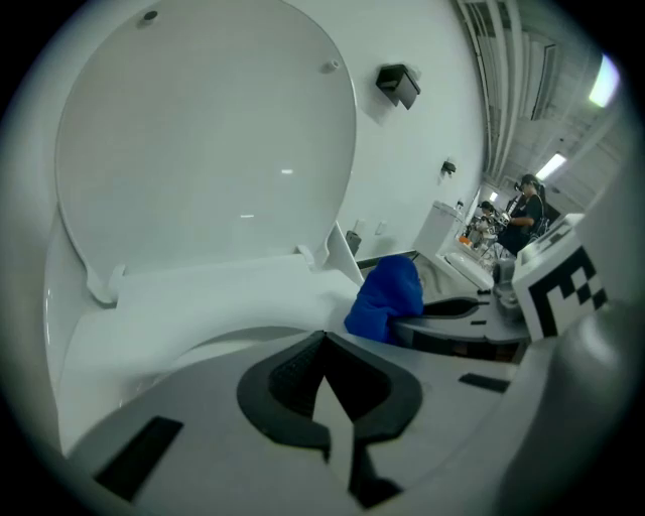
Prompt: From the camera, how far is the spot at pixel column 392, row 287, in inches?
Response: 5.5in

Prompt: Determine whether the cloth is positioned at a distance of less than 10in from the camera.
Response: Yes

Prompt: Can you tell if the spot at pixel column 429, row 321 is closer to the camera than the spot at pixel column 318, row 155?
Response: Yes

